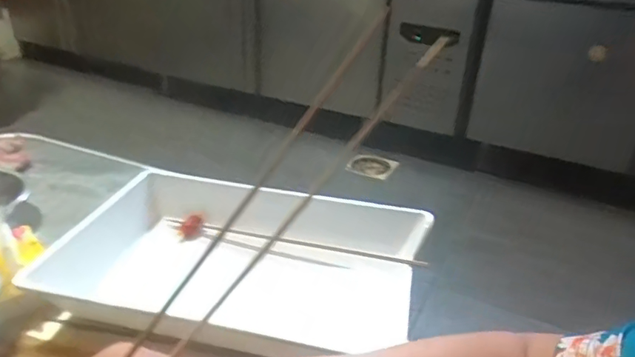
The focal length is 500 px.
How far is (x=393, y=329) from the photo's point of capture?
621mm

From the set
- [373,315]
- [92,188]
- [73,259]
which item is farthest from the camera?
[92,188]

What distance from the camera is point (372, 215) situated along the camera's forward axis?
652mm

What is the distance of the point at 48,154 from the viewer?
2.731 ft

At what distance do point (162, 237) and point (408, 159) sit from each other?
190.9 centimetres

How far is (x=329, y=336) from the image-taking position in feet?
2.101

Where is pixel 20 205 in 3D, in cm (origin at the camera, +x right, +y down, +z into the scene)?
(-43.3, 3.9, 72.7)

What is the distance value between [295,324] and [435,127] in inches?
85.05

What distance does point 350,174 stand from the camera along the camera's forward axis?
2428mm

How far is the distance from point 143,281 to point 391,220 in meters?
0.344

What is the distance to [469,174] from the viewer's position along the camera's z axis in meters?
2.216

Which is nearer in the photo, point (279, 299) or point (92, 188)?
point (279, 299)

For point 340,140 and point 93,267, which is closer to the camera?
point 93,267

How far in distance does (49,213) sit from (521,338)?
2.240 feet

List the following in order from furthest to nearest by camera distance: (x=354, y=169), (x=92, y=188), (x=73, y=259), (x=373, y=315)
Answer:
(x=354, y=169), (x=92, y=188), (x=73, y=259), (x=373, y=315)

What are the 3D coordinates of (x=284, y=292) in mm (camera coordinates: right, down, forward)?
(-42, 146, 637)

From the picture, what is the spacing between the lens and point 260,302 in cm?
64.2

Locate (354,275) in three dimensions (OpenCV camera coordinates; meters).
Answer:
(0.045, 0.119, 0.611)

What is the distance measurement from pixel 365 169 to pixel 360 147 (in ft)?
0.404

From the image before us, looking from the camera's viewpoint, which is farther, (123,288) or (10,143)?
(10,143)

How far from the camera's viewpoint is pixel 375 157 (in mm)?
2270

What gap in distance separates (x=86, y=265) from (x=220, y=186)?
0.224 meters

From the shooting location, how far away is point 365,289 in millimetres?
612
